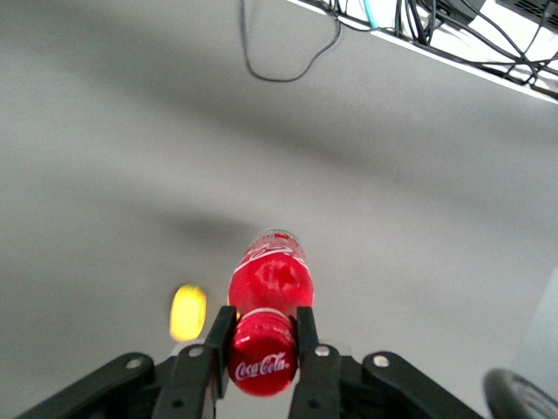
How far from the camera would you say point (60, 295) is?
515 mm

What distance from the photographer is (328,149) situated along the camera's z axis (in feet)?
1.651

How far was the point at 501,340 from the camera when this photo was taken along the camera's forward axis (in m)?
0.556

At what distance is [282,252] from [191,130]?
362mm

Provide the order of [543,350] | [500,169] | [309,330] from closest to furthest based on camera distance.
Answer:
[309,330] → [500,169] → [543,350]

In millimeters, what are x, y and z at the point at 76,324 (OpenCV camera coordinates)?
(-324, 180, 522)

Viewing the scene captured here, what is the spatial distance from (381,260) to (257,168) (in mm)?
241

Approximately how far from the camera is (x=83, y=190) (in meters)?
0.496

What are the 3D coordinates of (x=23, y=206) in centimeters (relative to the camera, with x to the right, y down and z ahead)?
(-38.6, -0.5, 49.6)

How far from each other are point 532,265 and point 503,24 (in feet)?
1.236

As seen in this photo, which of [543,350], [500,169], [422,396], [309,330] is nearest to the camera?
[422,396]

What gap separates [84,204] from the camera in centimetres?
49.9

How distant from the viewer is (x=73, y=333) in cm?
52.4

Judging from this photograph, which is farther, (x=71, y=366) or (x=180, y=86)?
(x=71, y=366)

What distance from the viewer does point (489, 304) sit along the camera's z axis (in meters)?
0.547

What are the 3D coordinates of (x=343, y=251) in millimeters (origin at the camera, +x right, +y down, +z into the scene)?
(95, 65, 524)

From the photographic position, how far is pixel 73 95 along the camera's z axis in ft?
1.569

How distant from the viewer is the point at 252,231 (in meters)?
0.514

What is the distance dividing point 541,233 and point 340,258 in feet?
1.079

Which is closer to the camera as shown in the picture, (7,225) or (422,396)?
(422,396)

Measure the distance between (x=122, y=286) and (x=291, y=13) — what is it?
0.479m

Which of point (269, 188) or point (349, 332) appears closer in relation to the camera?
point (269, 188)
